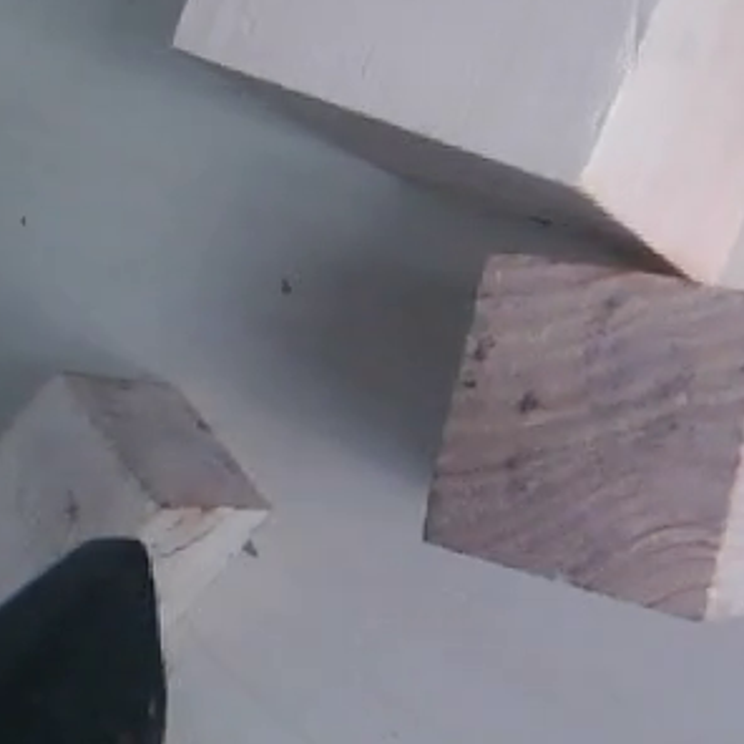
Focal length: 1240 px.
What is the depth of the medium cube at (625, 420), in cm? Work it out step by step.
Real size ≈ 4.9 cm
Opposite edges: (590, 589), (656, 274)
Apparent size = √((656 - 590)² + (589 - 274)²) = 322 px
Depth = focal length × real size / apparent size = 1240 × 4.9 / 322 = 18.9 cm
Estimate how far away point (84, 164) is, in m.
0.310
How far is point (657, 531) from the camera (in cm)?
18.6
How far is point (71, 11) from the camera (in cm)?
32.1
